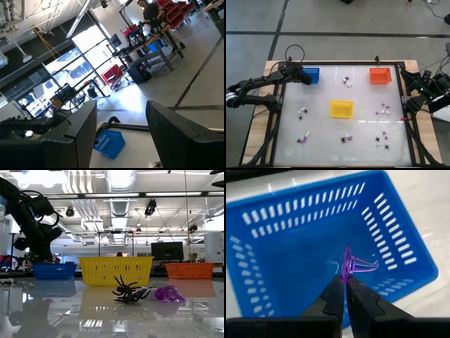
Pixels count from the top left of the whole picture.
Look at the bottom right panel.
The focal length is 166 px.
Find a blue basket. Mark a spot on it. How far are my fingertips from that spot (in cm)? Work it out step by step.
Where the fingertips would meet: pixel (345, 282), depth: about 11.0 cm
Blue basket: pixel (318, 247), depth: about 18.2 cm
Ahead = object depth - fingertip depth = 18.2 - 11.0 = 7.2 cm
Right of the fingertips: about -2.3 cm
Down from the fingertips: about -2.6 cm
Straight-line distance = sqrt(ahead^2 + right^2 + down^2) = sqrt(7.2^2 + (-2.3)^2 + (-2.6)^2) = 8.0 cm
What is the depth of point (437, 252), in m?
0.216
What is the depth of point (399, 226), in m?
0.160
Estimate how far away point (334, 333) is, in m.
0.036
